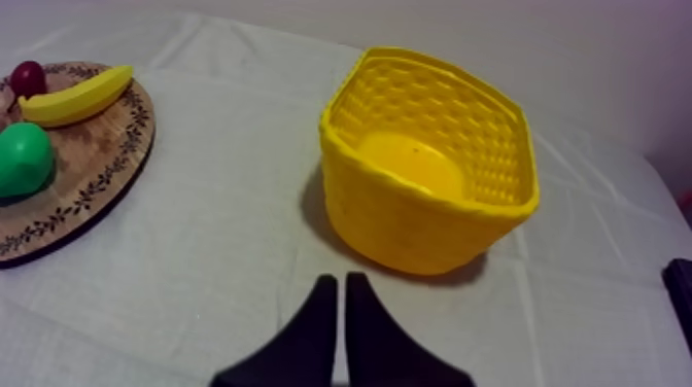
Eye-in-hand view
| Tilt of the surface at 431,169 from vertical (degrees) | 88 |
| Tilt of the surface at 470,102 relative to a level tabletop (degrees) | 84 |
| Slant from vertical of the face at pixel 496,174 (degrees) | 14 |
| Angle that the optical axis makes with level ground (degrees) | 44 |
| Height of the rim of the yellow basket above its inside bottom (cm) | 9.9 |
